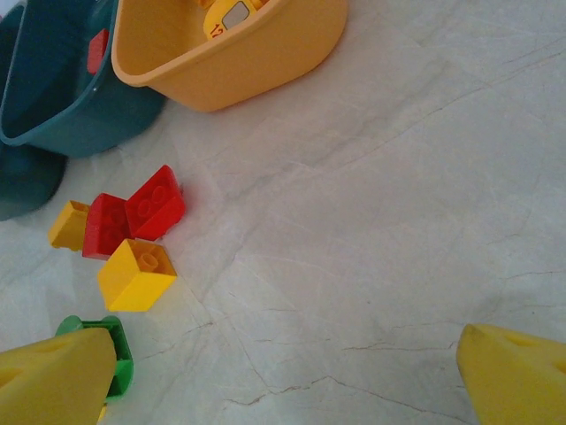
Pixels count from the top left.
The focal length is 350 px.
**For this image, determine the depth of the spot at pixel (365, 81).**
Around 20.4 centimeters.

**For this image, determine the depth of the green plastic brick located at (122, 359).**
Around 24.4 centimeters.

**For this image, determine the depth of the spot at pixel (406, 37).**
Around 19.7 centimeters.

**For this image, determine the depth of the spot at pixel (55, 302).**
Around 32.2 centimeters.

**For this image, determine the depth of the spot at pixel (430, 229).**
Around 16.5 centimeters.

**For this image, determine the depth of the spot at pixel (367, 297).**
Around 17.2 centimeters.

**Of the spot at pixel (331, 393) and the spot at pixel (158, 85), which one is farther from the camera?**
The spot at pixel (158, 85).

